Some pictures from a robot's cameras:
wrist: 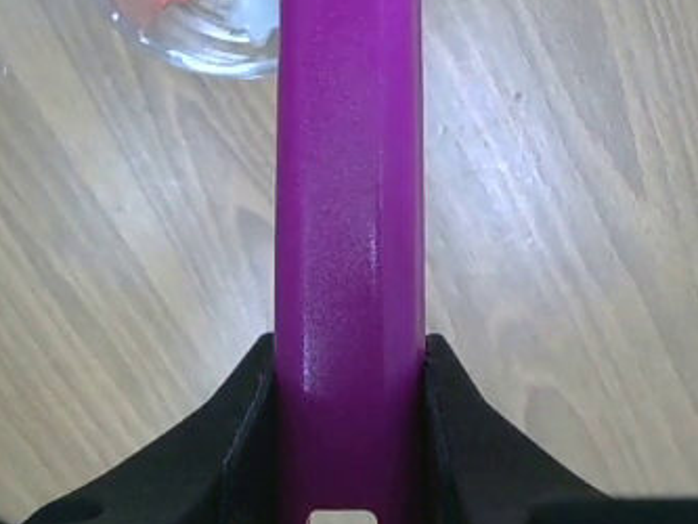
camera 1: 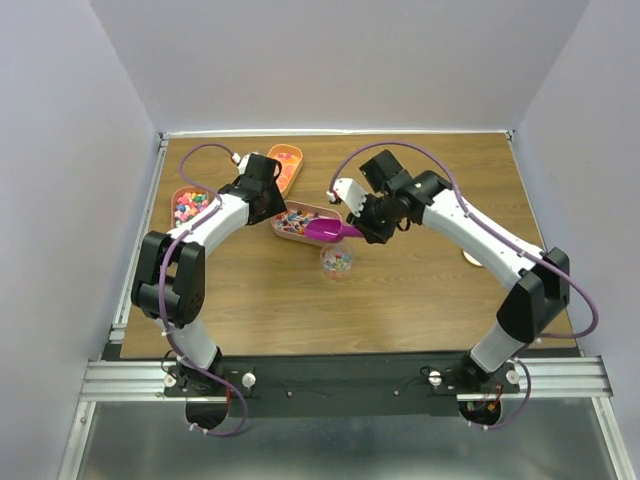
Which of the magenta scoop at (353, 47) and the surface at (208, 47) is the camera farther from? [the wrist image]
It's the surface at (208, 47).
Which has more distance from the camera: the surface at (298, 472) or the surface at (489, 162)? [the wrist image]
My answer is the surface at (489, 162).
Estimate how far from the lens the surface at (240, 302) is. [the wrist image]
About 12.4 in from the camera.
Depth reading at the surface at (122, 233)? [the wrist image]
Depth: 11.8 in.
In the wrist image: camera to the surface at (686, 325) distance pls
It's roughly 13.0 in from the lens.
